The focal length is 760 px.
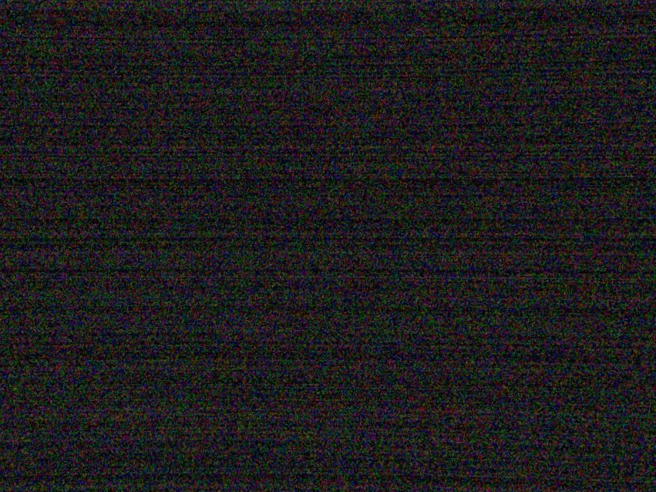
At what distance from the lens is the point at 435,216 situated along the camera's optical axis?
1029 centimetres

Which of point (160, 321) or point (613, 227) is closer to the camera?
point (160, 321)

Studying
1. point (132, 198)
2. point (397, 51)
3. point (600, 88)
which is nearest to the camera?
point (132, 198)

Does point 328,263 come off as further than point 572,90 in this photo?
No

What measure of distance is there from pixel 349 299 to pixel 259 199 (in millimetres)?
3322

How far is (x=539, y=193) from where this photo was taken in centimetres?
1017

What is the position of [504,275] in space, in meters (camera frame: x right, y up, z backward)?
(2.02, -0.32, -9.27)

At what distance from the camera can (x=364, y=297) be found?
9.35 meters

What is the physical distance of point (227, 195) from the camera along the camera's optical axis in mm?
12741

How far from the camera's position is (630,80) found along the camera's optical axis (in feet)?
48.9

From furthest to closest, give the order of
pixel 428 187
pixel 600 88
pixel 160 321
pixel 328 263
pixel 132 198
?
pixel 600 88
pixel 132 198
pixel 428 187
pixel 328 263
pixel 160 321

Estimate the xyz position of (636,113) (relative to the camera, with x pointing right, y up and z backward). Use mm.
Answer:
(5539, 2341, -14708)

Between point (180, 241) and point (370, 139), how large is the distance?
5.88 metres

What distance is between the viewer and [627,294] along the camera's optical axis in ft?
28.4

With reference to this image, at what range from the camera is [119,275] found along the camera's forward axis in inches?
433

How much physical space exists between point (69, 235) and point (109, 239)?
991mm

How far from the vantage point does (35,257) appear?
469 inches

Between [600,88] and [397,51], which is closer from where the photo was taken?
[600,88]

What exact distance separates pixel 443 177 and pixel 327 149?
217 inches

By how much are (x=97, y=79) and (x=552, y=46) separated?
1487cm

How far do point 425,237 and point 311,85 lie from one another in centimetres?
774

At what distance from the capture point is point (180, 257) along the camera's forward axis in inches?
458

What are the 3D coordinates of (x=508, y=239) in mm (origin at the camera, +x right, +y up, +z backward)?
(2182, 86, -9784)
